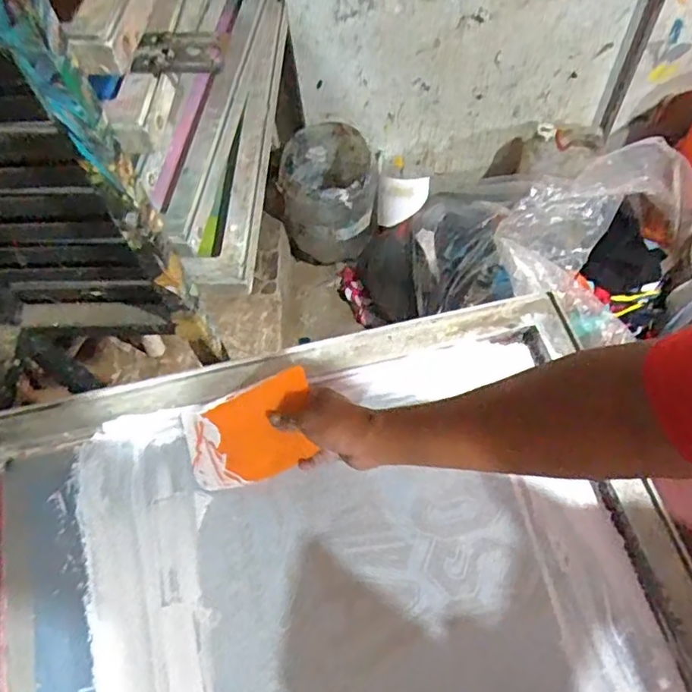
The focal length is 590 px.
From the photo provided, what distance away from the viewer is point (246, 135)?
73.2cm

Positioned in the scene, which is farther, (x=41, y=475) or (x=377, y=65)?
(x=377, y=65)

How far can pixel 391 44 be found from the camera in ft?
4.207

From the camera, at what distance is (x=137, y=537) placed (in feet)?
1.908

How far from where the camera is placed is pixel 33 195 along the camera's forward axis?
53.6 centimetres

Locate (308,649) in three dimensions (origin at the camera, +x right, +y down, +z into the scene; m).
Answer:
(-0.034, 0.272, 0.529)

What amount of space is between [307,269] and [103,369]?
563 mm

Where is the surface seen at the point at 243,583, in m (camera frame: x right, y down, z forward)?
(-0.097, 0.225, 0.561)

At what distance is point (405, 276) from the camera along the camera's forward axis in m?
1.273

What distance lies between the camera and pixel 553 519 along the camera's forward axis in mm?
600

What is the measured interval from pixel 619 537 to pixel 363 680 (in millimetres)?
287

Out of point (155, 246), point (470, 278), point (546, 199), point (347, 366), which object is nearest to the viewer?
point (155, 246)

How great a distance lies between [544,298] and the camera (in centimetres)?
68.9

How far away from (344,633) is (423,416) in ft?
0.721

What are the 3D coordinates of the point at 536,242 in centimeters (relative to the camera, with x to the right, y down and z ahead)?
(35.7, -19.4, 111.0)

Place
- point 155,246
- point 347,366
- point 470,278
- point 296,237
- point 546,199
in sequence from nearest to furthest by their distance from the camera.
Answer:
point 155,246
point 347,366
point 546,199
point 470,278
point 296,237

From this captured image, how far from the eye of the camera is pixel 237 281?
659 mm

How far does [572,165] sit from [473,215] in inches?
11.33

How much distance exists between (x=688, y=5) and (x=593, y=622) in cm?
114.4

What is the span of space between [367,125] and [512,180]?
15.00 inches

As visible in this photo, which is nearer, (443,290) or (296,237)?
(443,290)

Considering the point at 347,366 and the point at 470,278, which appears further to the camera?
the point at 470,278

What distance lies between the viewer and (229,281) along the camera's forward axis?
65.9 centimetres
